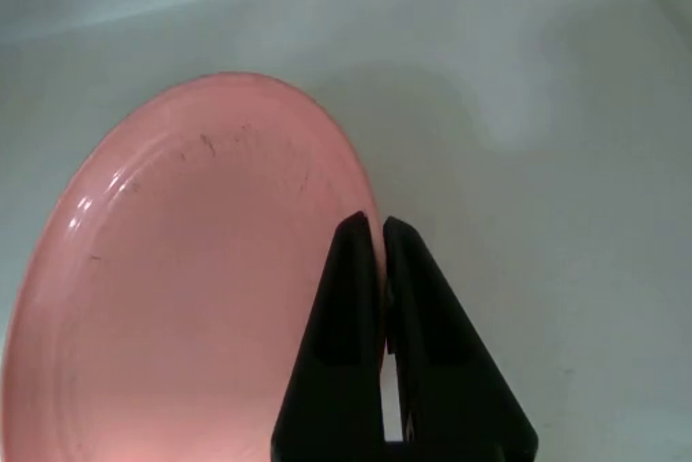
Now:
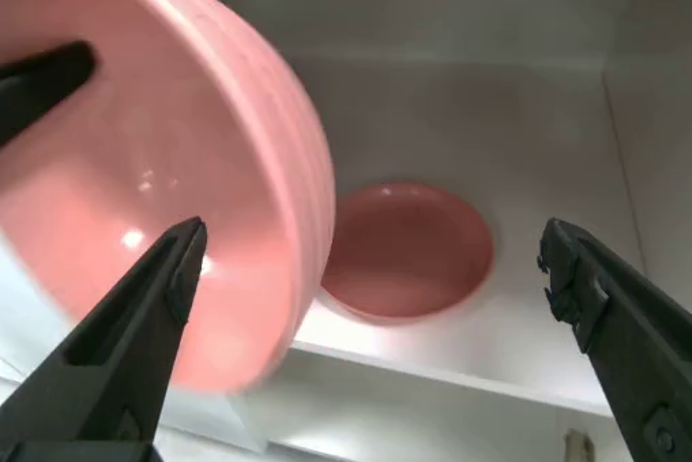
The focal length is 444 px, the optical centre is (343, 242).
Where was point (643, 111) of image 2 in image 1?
out of view
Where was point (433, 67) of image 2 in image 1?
out of view
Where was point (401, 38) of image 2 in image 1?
out of view
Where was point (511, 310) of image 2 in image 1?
out of view
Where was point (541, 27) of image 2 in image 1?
out of view
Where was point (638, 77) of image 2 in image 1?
out of view
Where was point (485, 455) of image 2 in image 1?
out of view
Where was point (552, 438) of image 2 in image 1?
out of view
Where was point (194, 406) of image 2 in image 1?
out of view
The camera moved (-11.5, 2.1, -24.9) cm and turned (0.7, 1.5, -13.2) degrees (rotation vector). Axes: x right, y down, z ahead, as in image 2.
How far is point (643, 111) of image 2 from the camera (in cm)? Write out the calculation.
Match in image 1: out of view, so can't triangulate
Estimated depth ≈ 42.7 cm
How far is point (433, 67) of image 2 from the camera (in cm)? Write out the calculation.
Match in image 1: out of view, so can't triangulate
Estimated depth ≈ 57.7 cm
